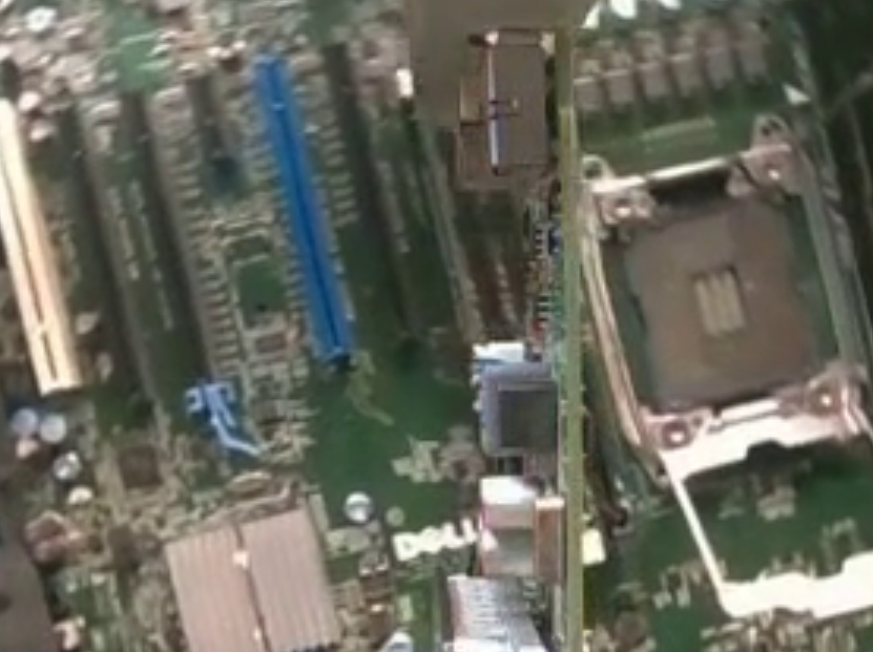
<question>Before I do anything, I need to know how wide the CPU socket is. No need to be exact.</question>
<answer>Roughly 3 inches.</answer>
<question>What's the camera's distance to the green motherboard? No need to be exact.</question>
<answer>Roughly 15 inches.</answer>
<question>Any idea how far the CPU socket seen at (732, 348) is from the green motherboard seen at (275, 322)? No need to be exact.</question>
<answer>Looks like 5 inches.</answer>
